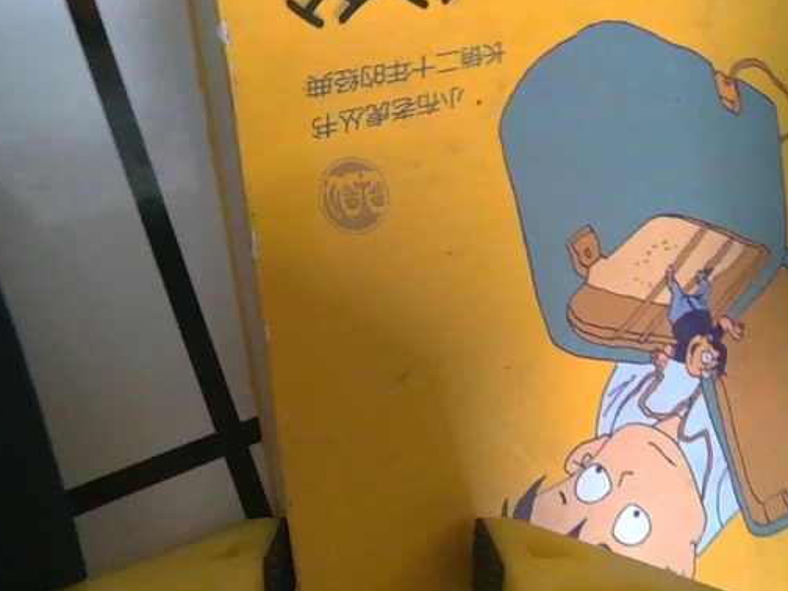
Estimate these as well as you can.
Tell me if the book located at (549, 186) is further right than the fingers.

Yes

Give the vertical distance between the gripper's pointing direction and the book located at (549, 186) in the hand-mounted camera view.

Up: 0.051 m

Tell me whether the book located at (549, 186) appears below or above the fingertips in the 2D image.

Above

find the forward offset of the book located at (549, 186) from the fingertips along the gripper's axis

0.016 m

